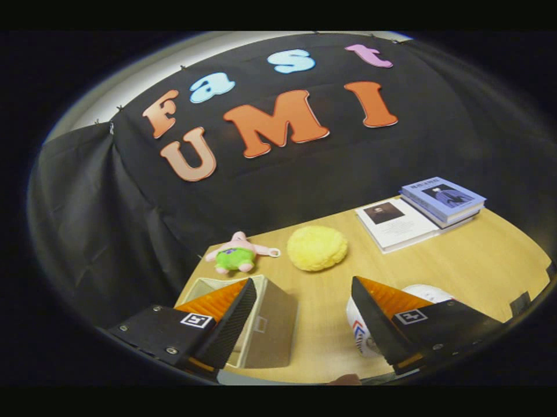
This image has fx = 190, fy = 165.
**whats closer to the camera pixel (334, 234) or pixel (261, 110)**
pixel (334, 234)

**pixel (402, 87) further than 40 inches from cam
Yes or no?**
no

**Checking: how far is pixel (328, 313) from my camera right now in inches? A rough figure will do. Digits only.**
13

**Compute the depth of pixel (300, 165) in camera coordinates. (in inches) A rough figure will do. Digits only.**
30

